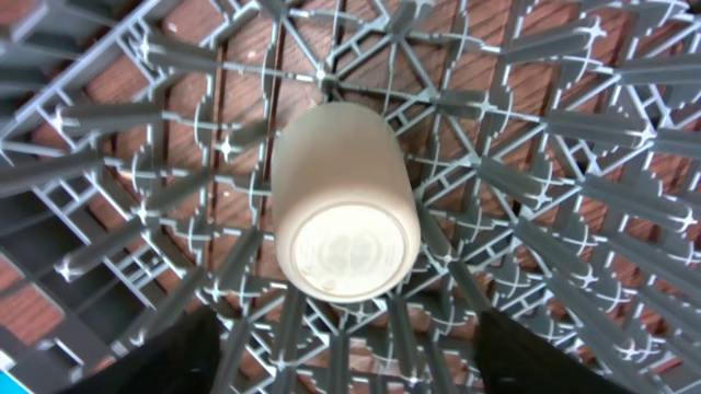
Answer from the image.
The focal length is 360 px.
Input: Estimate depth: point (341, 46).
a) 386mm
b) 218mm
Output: b
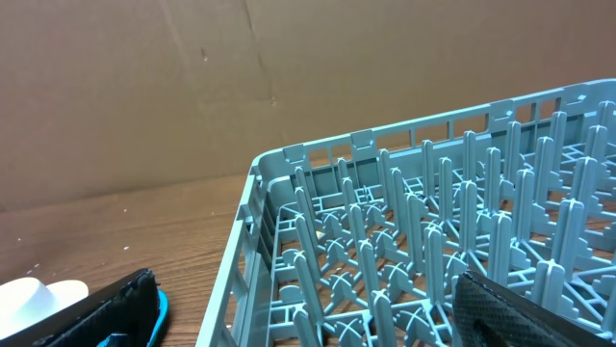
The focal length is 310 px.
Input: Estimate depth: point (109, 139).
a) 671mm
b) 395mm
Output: a
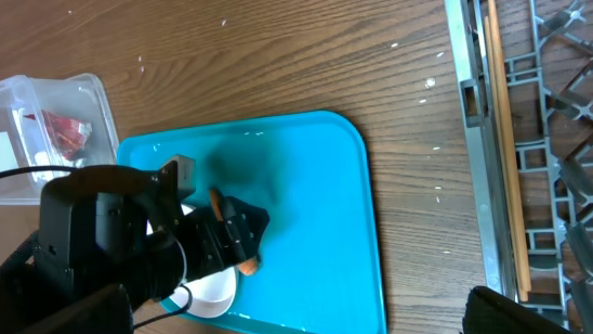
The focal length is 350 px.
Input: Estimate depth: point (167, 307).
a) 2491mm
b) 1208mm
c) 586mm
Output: c
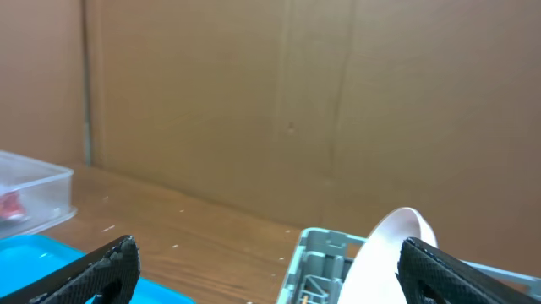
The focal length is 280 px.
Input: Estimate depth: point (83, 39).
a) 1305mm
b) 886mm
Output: b
